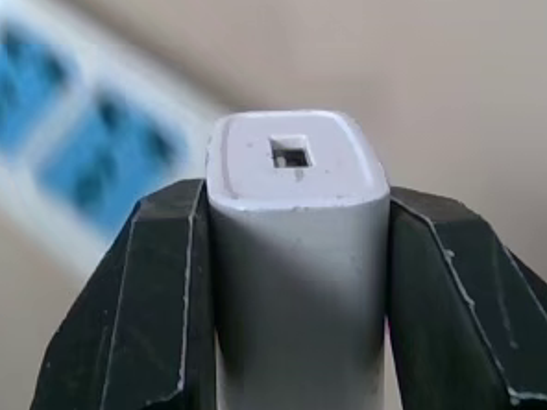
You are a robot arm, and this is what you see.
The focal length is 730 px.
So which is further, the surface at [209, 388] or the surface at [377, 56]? surface at [377, 56]
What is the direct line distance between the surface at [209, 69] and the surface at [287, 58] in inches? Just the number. 1.0
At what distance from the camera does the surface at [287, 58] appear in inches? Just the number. 8.9
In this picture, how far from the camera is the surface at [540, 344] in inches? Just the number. 2.7
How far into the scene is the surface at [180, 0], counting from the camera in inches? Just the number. 9.2
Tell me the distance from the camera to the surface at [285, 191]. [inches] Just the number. 3.4
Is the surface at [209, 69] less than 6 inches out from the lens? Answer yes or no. no
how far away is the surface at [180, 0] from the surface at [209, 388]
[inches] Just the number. 7.3
